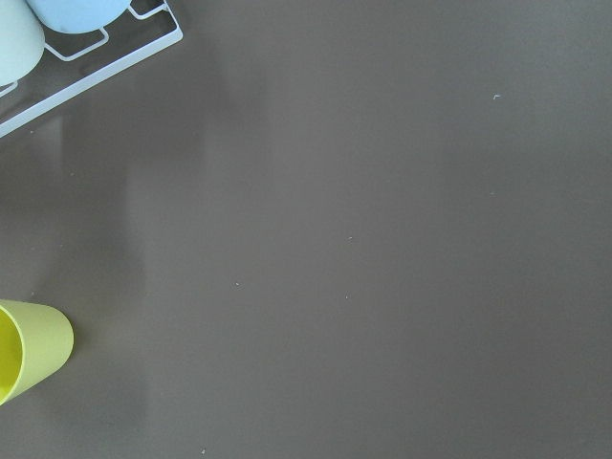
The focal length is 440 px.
Question: For this image, is the camera closer to the yellow cup at (29, 349) or not, when compared with pixel (139, 159)? Answer yes or no.
Answer: yes

Question: What's the depth to pixel (356, 392)?
Answer: 14.0 inches

Question: Estimate how far from the lens pixel (23, 407) is.
Answer: 13.9 inches

Question: For this image, determine the depth of pixel (343, 290).
Answer: 14.4 inches

Question: I need to know if pixel (471, 216) is closer than 8 inches to the camera. Answer yes or no.
Answer: no

